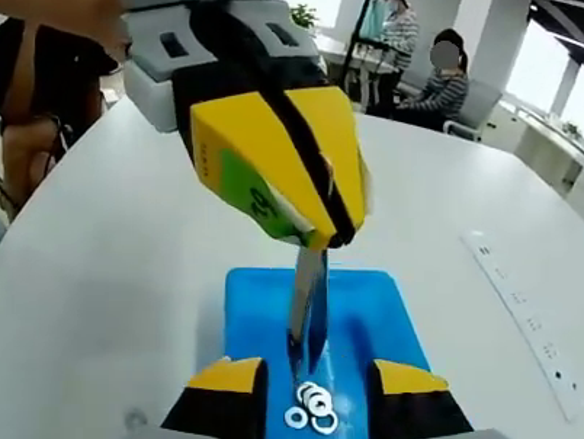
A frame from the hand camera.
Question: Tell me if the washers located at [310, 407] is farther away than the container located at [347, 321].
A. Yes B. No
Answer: B.

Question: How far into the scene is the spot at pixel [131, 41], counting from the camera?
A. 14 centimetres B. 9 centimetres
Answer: B.

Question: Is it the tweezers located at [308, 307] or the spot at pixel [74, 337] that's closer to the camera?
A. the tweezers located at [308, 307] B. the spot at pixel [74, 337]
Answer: A.

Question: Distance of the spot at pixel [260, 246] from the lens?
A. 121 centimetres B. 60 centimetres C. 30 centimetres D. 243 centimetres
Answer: C.

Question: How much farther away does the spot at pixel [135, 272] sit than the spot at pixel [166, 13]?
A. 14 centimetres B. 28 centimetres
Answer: A.

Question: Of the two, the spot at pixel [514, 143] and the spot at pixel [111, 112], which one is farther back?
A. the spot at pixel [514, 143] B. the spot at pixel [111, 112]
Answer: A.

